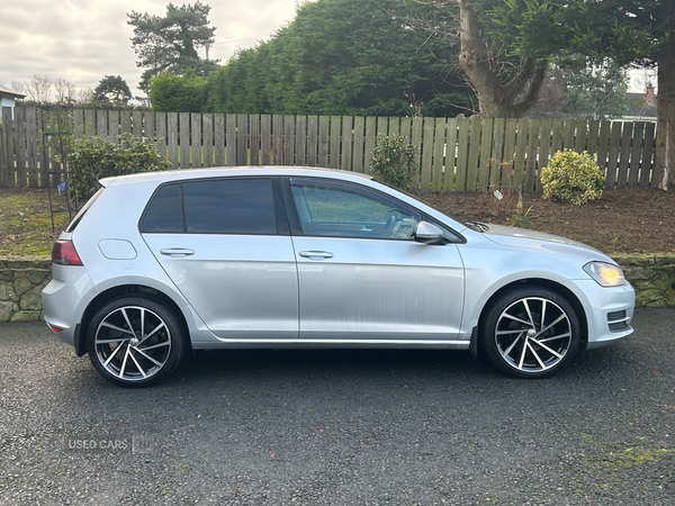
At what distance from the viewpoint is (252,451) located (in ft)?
11.7

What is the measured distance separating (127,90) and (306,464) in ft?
202

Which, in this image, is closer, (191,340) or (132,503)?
(132,503)

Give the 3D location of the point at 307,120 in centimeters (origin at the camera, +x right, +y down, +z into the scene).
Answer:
(-59, -260, 1180)

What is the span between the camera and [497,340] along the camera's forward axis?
4.59 m

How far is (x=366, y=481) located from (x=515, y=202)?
7.86 metres

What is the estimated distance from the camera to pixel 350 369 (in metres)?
4.99

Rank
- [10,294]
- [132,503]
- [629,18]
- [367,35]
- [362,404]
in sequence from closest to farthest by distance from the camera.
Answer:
1. [132,503]
2. [362,404]
3. [10,294]
4. [629,18]
5. [367,35]

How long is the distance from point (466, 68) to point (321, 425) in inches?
475

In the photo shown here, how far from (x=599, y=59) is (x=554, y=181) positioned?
7.71 ft

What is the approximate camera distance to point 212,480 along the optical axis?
324cm

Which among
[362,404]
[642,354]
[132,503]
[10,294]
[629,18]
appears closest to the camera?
[132,503]

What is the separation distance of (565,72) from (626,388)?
28473 mm

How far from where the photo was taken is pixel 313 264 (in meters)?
4.39

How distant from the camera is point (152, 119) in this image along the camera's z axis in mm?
11523

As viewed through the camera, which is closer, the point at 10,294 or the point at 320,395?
the point at 320,395

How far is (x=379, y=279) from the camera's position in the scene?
14.5 ft

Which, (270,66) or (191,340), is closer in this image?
(191,340)

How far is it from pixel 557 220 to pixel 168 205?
22.1 ft

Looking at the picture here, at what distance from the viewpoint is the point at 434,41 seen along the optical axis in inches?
734

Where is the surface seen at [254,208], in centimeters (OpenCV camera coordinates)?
(-63, -34, 456)

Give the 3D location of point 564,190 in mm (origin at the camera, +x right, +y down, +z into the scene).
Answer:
(4009, -1104, 10633)

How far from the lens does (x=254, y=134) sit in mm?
11727
